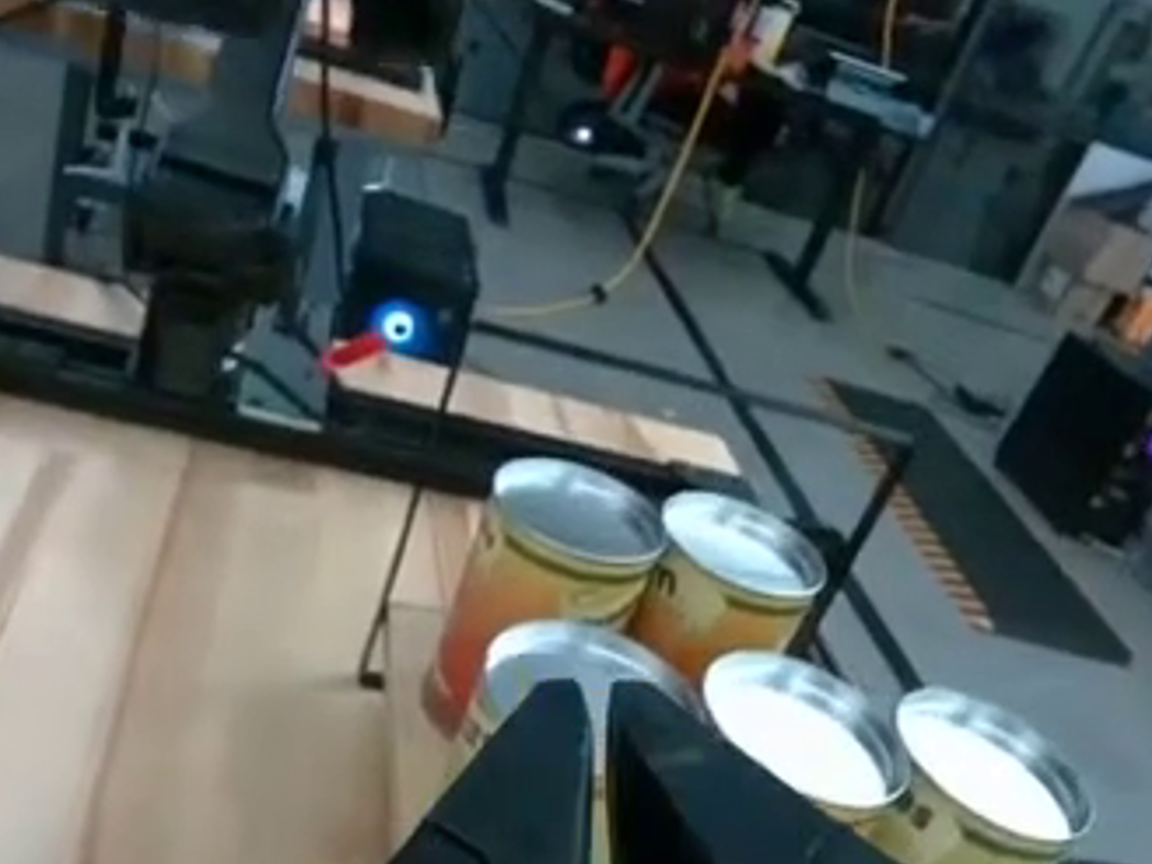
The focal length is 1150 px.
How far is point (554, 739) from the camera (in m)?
0.091
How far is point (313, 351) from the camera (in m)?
0.749
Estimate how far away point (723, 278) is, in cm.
500.0
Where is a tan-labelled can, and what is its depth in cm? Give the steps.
Pixel: (996, 813)
Endpoints: (904, 757), (1066, 853)
Span in pixels = sqrt((1066 - 904)^2 + (853 - 757)^2) = 188 px
Physical span: about 5.5 cm
Distance from the camera = focal length * physical span / span in pixels = 1150 * 5.5 / 188 = 33.6 cm
